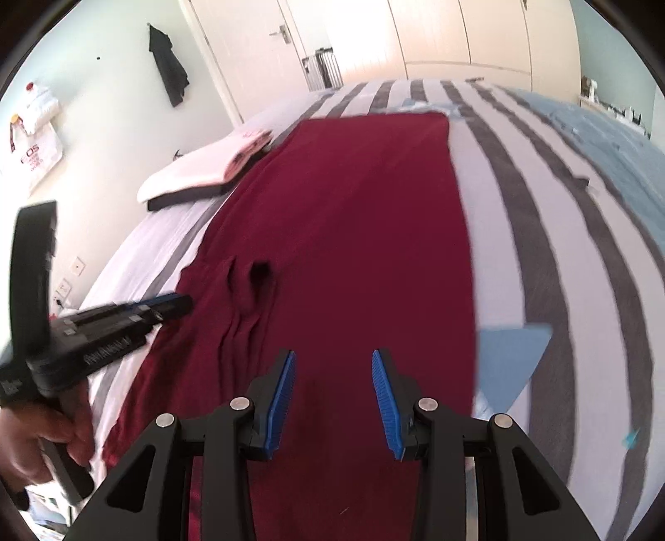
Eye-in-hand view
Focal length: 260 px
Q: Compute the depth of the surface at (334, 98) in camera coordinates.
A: The camera is 64.8 centimeters from the surface at (334, 98).
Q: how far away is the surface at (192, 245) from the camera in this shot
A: 29.7 centimeters.
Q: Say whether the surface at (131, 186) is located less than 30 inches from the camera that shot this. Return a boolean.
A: false
